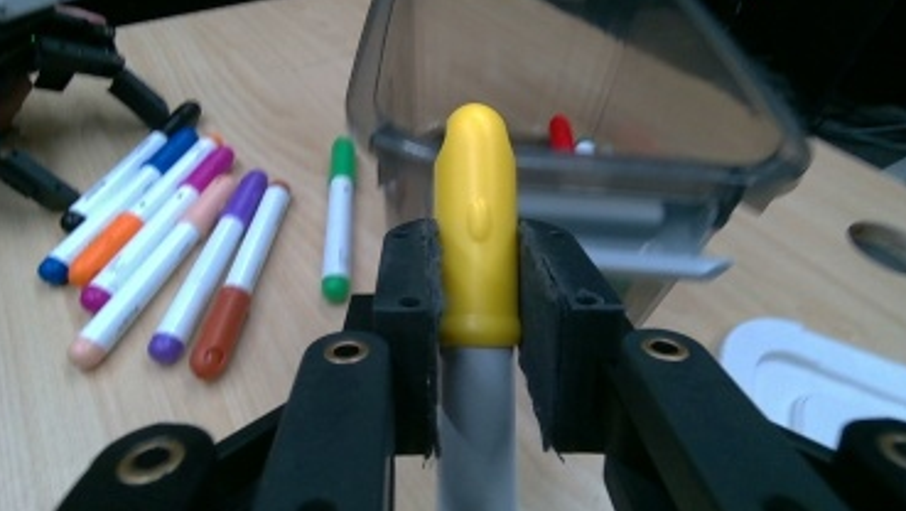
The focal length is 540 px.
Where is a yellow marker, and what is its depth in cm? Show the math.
Pixel: (477, 210)
Edge pixels: (440, 226), (517, 225)
Span in pixels = √((517 - 440)² + (226 - 225)²) = 77 px
True span ≈ 1.5 cm
Depth = focal length × true span / span in pixels = 540 × 1.5 / 77 = 10.5 cm
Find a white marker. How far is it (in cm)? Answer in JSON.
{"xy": [111, 320], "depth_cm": 25.1}
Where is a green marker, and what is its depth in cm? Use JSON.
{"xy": [342, 153], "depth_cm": 34.9}
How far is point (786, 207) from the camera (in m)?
0.364
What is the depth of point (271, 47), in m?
0.485
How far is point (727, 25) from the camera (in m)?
1.756
